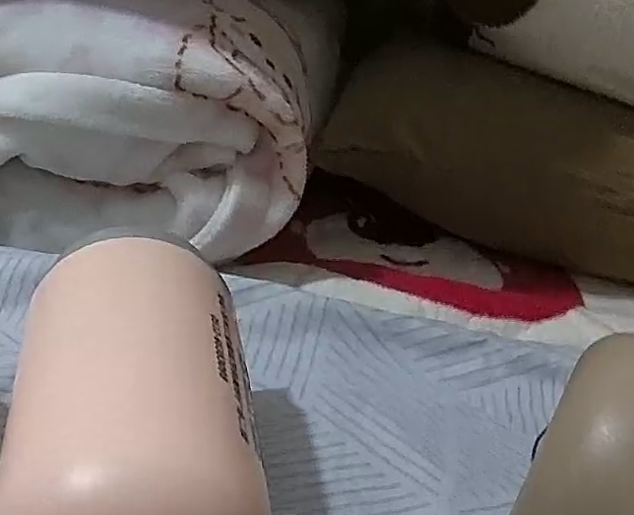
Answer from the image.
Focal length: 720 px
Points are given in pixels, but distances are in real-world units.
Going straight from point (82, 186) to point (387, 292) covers 0.148 m.
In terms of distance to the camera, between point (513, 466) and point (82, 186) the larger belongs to point (82, 186).
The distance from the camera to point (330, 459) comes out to 0.222 m.
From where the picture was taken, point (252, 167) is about 0.316 m away.
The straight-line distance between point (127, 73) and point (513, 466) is 0.206 m.
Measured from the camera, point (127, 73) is 0.284 m away.
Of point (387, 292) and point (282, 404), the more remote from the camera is point (387, 292).
